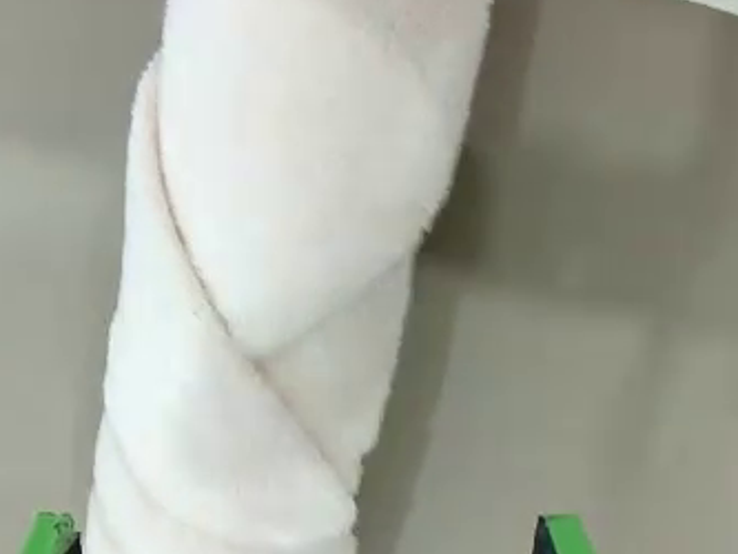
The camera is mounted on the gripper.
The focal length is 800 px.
* **the spot at (12, 78)-the spot at (661, 286) closer to camera:** spot at (661, 286)
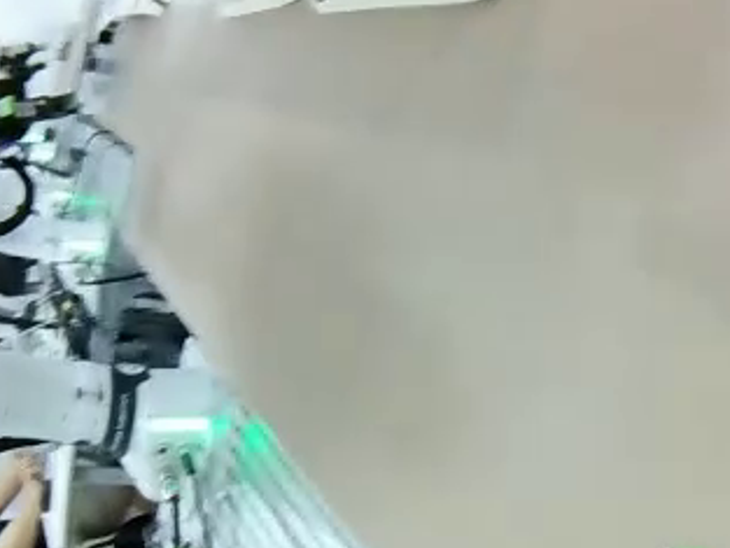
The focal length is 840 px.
* **the spot at (173, 68)-the spot at (360, 127) closer to camera:** spot at (360, 127)
